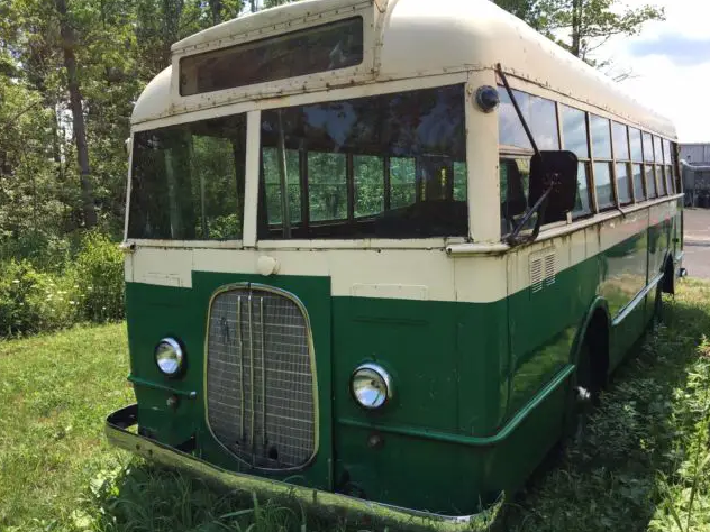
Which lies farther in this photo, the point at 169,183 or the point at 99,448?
the point at 99,448

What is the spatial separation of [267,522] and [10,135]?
2060 cm

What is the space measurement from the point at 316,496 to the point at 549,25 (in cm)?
2249

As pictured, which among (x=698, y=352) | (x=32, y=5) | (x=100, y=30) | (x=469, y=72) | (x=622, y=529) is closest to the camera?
(x=469, y=72)

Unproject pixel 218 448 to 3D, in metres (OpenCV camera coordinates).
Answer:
(-0.82, 1.10, 3.61)

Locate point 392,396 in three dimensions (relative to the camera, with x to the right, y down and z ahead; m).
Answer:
(0.18, 0.64, 2.93)

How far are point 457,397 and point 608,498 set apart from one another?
1.39 meters

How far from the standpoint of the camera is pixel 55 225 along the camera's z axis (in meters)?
18.3

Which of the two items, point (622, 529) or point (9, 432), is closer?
point (622, 529)

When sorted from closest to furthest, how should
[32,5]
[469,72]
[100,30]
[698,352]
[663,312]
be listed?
[469,72] < [698,352] < [663,312] < [32,5] < [100,30]

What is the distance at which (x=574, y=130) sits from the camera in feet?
12.8

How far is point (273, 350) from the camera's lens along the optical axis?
3310 millimetres

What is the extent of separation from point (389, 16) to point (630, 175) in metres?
3.61

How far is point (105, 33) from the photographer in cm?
1704

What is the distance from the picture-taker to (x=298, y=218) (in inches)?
131

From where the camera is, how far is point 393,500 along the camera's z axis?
3058 millimetres

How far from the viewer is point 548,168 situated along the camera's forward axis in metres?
2.76

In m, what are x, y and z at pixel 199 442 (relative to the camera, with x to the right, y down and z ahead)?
(-0.96, 1.09, 3.70)

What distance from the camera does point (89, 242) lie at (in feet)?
38.3

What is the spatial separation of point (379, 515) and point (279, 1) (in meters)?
23.7

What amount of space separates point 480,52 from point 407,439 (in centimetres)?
186

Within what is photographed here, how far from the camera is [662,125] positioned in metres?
7.67
